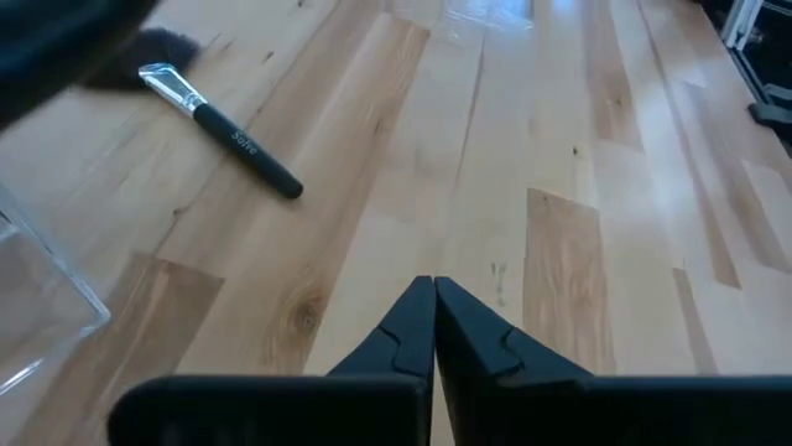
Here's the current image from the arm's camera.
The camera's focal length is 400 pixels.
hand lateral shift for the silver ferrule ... left: 14.0 centimetres
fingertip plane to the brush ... 16.3 centimetres
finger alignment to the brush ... left: 15.4 centimetres; up: 7.3 centimetres
